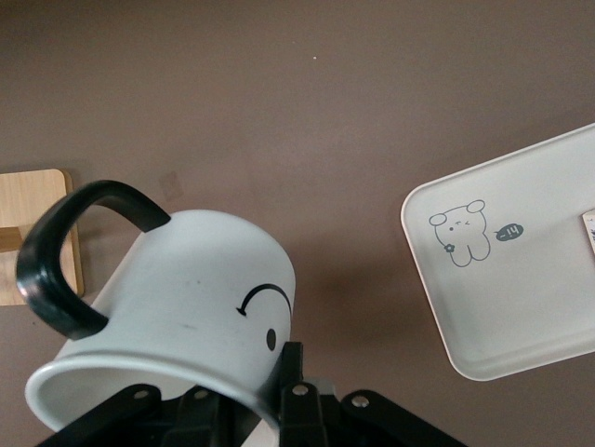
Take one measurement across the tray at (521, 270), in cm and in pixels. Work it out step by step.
Physical size ≈ 22.0 cm
Opposite edges: (493, 161), (563, 360)
Apparent size = √((563 - 493)² + (360 - 161)²) = 211 px
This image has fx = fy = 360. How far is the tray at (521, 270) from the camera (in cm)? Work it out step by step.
Distance = focal length · physical size / apparent size = 360 · 22.0 / 211 = 37.5 cm
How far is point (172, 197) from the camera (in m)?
0.42
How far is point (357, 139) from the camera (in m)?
0.39
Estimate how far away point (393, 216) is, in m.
0.39
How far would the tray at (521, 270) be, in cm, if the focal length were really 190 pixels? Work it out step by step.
Distance = focal length · physical size / apparent size = 190 · 22.0 / 211 = 19.8 cm
